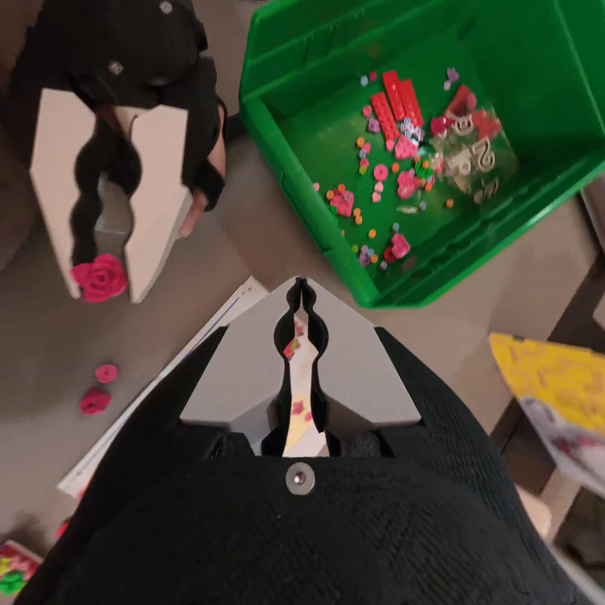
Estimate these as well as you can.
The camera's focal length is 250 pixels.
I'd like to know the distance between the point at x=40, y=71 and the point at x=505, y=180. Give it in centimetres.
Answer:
40.5 centimetres.
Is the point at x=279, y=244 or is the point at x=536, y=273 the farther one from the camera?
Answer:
The point at x=536, y=273.
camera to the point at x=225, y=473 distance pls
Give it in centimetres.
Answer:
5.1 centimetres.
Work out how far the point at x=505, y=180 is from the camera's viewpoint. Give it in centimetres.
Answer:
29.6 centimetres.
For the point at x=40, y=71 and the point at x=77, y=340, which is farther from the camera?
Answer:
The point at x=77, y=340.
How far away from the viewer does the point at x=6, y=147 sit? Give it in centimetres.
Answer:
18.8 centimetres.
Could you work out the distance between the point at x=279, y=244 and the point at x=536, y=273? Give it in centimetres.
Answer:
34.1 centimetres.
